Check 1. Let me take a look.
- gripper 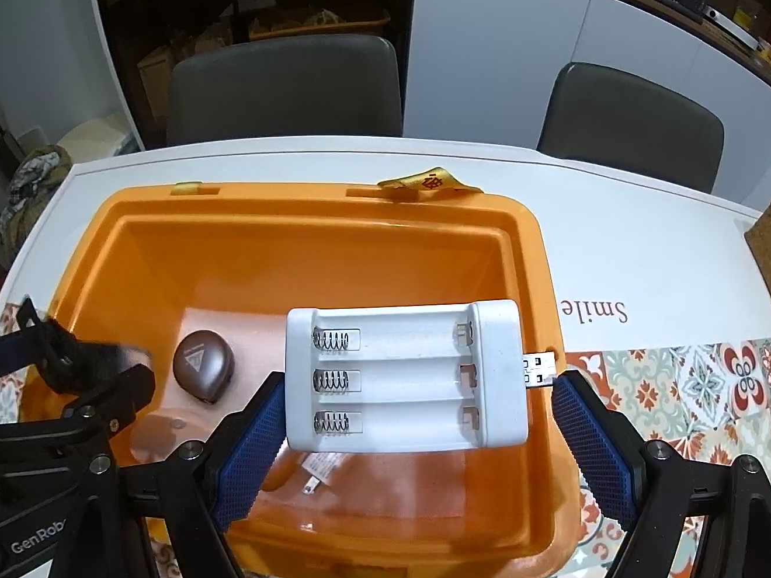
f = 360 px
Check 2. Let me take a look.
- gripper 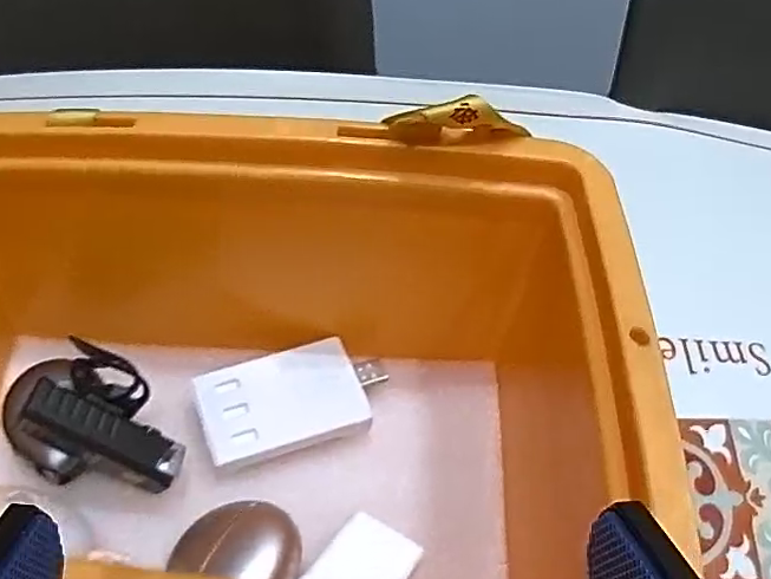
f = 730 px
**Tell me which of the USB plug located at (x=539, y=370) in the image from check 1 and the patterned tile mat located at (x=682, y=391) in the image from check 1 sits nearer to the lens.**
USB plug

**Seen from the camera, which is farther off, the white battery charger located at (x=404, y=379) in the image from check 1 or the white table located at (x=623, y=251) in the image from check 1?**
white table

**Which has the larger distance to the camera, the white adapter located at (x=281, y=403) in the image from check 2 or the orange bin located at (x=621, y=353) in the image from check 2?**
white adapter

